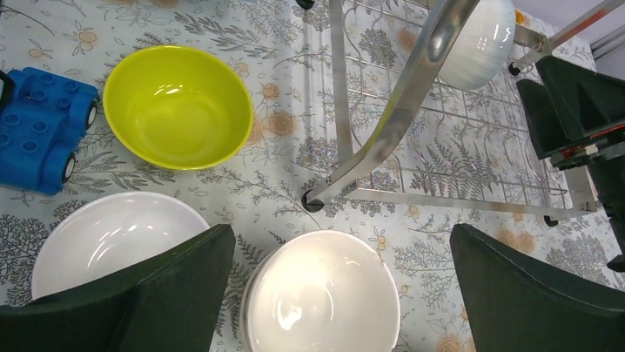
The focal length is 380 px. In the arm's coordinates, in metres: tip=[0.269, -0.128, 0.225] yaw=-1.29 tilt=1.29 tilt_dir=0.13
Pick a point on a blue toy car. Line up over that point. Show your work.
Blue toy car: pixel (47, 117)
Going straight down, the gripper lands at: (261, 268)
Gap right in the picture ≈ -0.153 m
Gap up in the picture ≈ 0.104 m
Picture right, in the arm's axes = (cos(yaw), sin(yaw)) = (cos(-1.29), sin(-1.29)) = (0.277, -0.961)
Picture up, in the arm's axes = (-sin(yaw), cos(yaw)) = (0.961, 0.277)
Move = gap right × picture right + gap up × picture up = -0.153 × (0.277, -0.961) + 0.104 × (0.961, 0.277) = (0.058, 0.176) m
Target = tip + move = (0.269, -0.128) + (0.058, 0.176) = (0.327, 0.048) m
Length of the move = √(0.058² + 0.176²) = 0.185 m
Lined up to begin with (within 0.02 m)? 0.185 ≥ 0.02, so no
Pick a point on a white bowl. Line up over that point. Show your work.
White bowl: pixel (129, 226)
Going straight down, the gripper lands at: (261, 268)
Gap right in the picture ≈ -0.086 m
Gap up in the picture ≈ 0.032 m
Picture right, in the arm's axes = (cos(yaw), sin(yaw)) = (cos(-1.29), sin(-1.29)) = (0.277, -0.961)
Picture up, in the arm's axes = (-sin(yaw), cos(yaw)) = (0.961, 0.277)
Move = gap right × picture right + gap up × picture up = -0.086 × (0.277, -0.961) + 0.032 × (0.961, 0.277) = (0.007, 0.092) m
Target = tip + move = (0.269, -0.128) + (0.007, 0.092) = (0.276, -0.036) m
Length of the move = √(0.007² + 0.092²) = 0.092 m
Lined up to begin with (within 0.02 m)? 0.092 ≥ 0.02, so no
